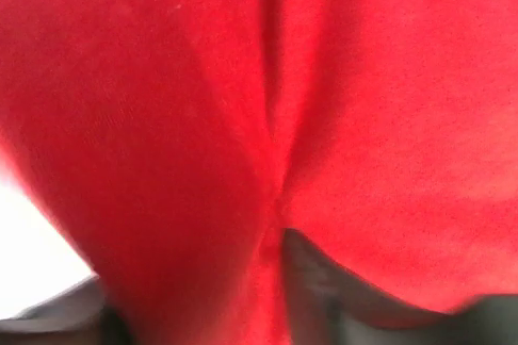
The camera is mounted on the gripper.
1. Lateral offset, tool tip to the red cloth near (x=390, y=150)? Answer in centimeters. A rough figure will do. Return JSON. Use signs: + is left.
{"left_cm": -6}
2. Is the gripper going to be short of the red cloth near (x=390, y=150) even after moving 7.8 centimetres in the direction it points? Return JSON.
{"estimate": false}
